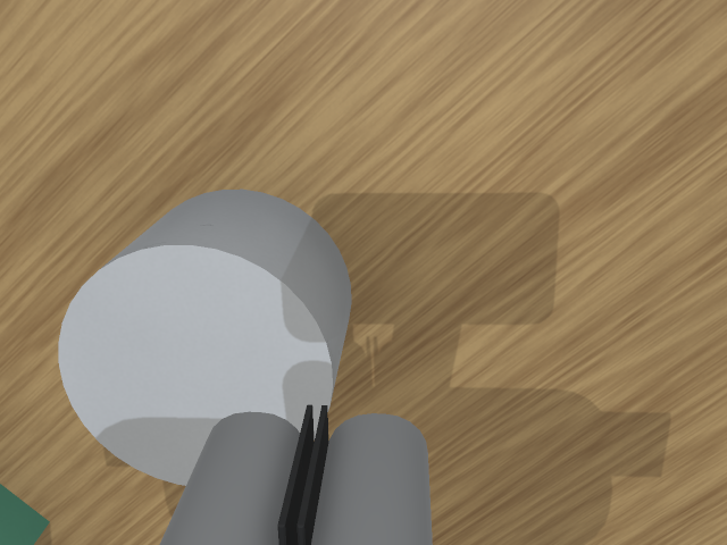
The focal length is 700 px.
1. hand lined up w/ pixel (56, 184) to within 30 millimetres?
1. No
2. Yes
1.
2. How far apart sideways are the gripper tips and the cylinder, and in what direction?
1. left by 26 millimetres
2. right by 26 millimetres
1.
3. Determine if the end effector, advanced 60 millimetres along its pointing direction, would still be short of the cylinder.
1. Yes
2. No
2.
4. To point the jaws dead-on at pixel (554, 147), how much should they move horizontally and vertically in the tool frame?
1. left by 43 millimetres / down by 21 millimetres
2. right by 43 millimetres / down by 21 millimetres
3. right by 43 millimetres / up by 21 millimetres
4. left by 43 millimetres / up by 21 millimetres
3.
5. What is the forward (approach-axis) distance from the jaw tips to pixel (554, 147)?
1. 48 millimetres
2. 80 millimetres
2.
